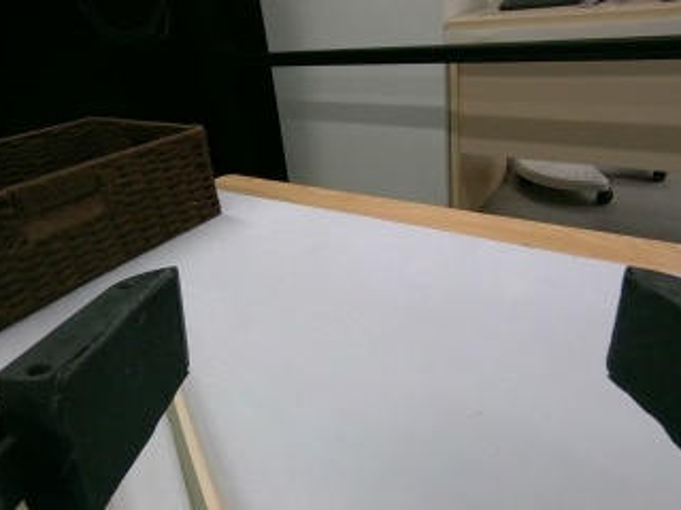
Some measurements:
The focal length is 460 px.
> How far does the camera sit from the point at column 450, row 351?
0.345 m
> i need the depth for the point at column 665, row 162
1.241 m
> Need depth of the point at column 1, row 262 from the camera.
0.430 m
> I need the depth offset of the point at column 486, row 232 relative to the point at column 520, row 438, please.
0.257 m
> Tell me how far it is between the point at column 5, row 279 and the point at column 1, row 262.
0.017 m
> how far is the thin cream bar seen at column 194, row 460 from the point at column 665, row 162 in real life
1.424 m
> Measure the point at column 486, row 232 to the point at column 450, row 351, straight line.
0.227 m
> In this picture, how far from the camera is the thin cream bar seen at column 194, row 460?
0.289 m
